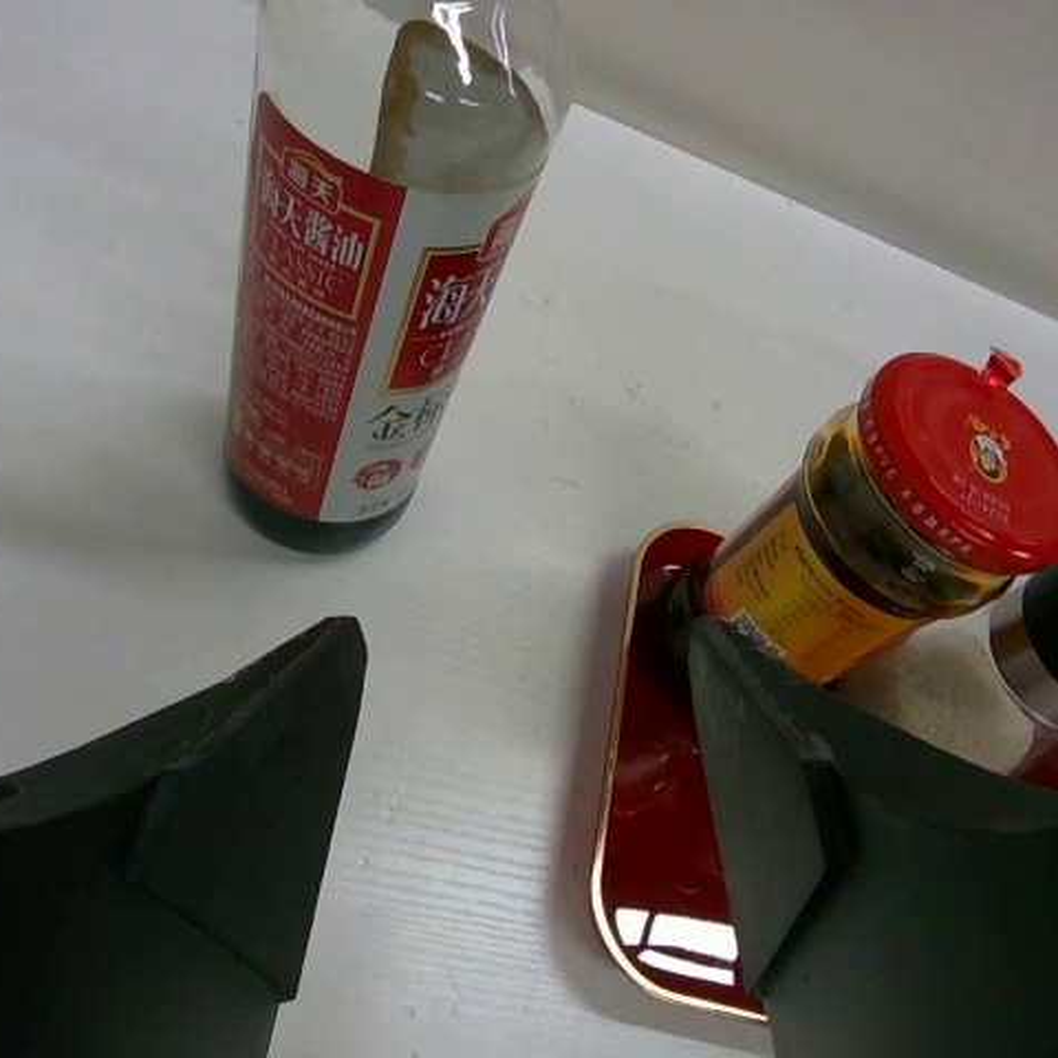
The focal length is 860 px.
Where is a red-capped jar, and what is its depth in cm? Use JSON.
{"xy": [931, 494], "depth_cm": 20.4}
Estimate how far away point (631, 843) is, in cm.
27.5
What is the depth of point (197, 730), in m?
0.092
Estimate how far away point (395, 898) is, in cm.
24.5
